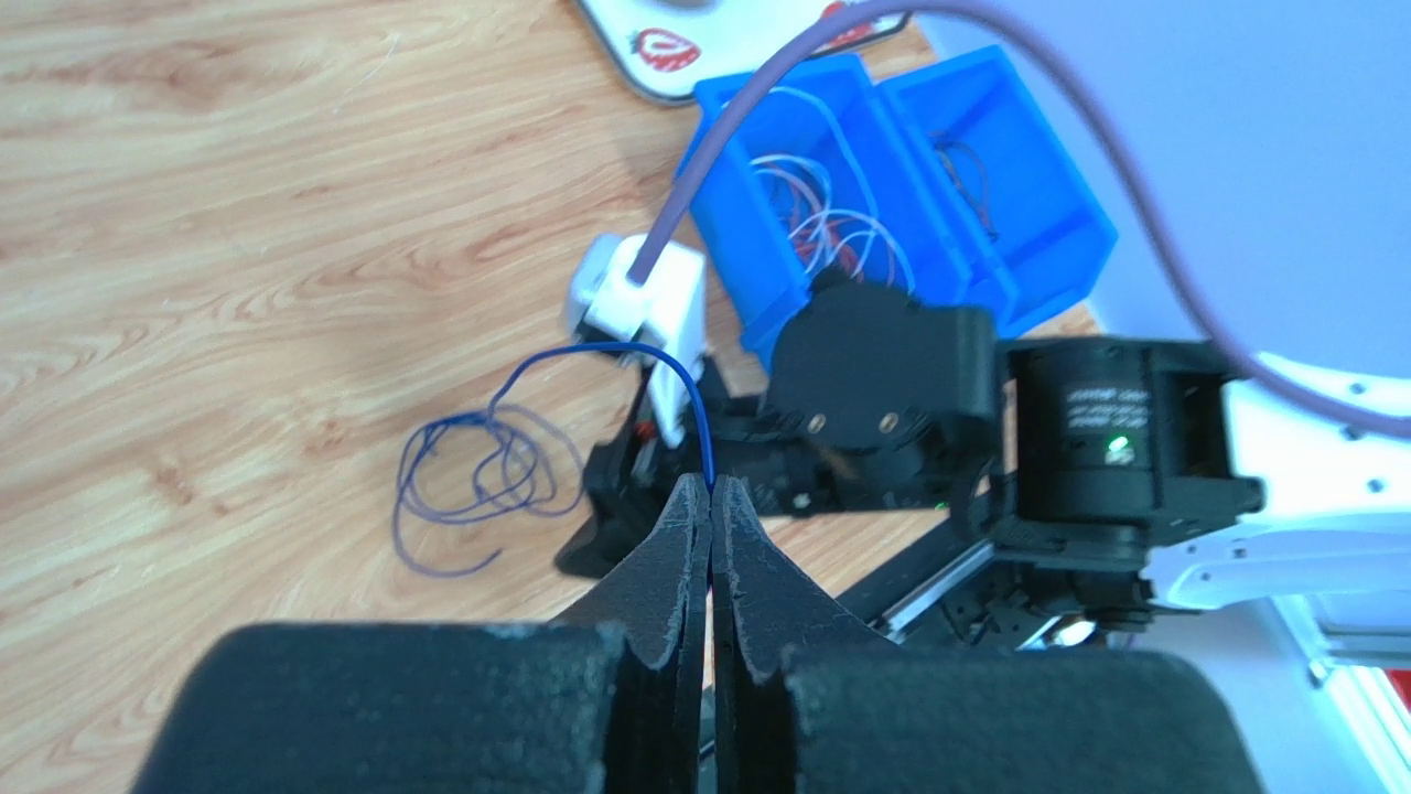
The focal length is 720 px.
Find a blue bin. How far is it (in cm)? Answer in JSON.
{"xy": [962, 103], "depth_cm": 66.1}
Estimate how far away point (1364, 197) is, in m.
0.58
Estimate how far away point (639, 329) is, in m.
0.26
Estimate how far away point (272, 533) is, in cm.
44.2
